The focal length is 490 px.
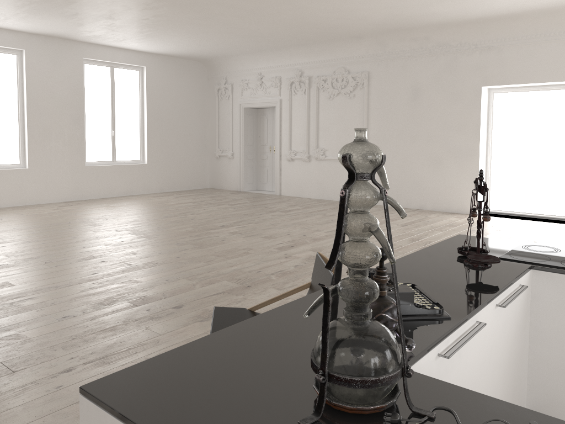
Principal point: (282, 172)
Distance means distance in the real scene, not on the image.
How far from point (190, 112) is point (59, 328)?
1100cm

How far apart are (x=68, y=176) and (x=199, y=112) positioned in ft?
14.5

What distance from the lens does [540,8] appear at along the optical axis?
8463 mm

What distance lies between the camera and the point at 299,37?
36.4 feet

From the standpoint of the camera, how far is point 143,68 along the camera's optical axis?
13238mm

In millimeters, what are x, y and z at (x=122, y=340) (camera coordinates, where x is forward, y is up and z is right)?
(3652, -1257, -1196)

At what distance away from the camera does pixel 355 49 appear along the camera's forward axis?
11.5 metres

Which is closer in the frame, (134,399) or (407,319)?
(134,399)

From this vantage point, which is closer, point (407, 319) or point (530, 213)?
point (407, 319)

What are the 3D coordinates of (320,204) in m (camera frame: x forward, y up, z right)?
(11.41, -0.74, 0.88)

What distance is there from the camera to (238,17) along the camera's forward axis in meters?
9.26

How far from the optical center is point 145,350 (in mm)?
3491

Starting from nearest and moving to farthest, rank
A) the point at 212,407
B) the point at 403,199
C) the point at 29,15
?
the point at 212,407
the point at 29,15
the point at 403,199

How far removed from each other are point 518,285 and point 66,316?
11.7 ft

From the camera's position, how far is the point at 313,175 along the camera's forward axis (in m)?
12.5

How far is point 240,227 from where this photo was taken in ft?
27.6

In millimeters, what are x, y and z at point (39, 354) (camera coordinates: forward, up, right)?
(3417, -1269, -1703)

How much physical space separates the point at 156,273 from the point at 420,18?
684 centimetres

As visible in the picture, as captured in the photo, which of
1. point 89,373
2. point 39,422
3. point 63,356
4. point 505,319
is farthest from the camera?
point 63,356

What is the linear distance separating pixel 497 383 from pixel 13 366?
2960mm

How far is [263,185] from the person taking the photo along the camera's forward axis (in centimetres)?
1442

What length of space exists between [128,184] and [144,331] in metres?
9.61

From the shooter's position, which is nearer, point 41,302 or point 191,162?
point 41,302
